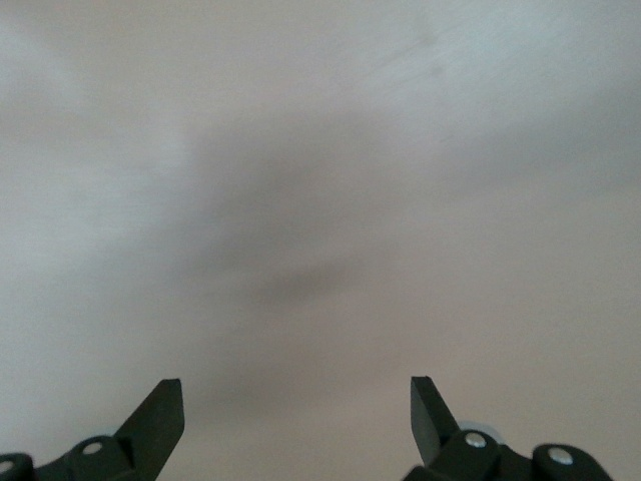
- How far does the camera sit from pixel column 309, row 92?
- Approximately 30.3cm.
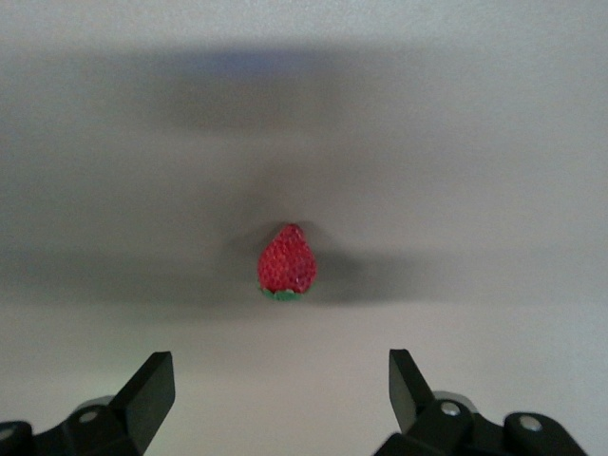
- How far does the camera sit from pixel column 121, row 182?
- Approximately 17.7cm.
